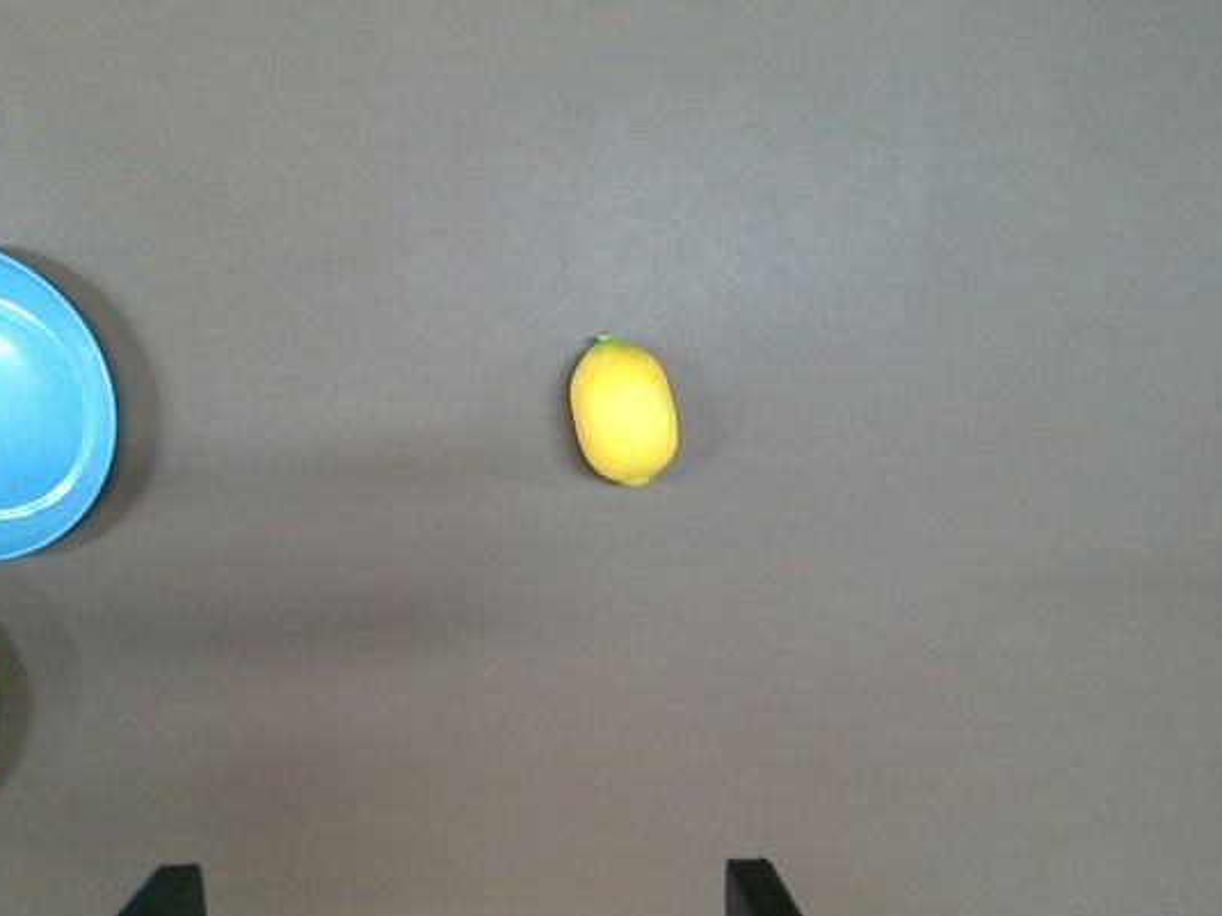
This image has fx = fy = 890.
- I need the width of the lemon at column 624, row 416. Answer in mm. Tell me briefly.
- The lemon at column 624, row 416 has a width of 59 mm.
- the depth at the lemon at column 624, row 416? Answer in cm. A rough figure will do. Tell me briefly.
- Measured from the camera, the lemon at column 624, row 416 is 51 cm away.
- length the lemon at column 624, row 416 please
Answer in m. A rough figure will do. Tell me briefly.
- The span of the lemon at column 624, row 416 along its longest direction is 0.09 m.
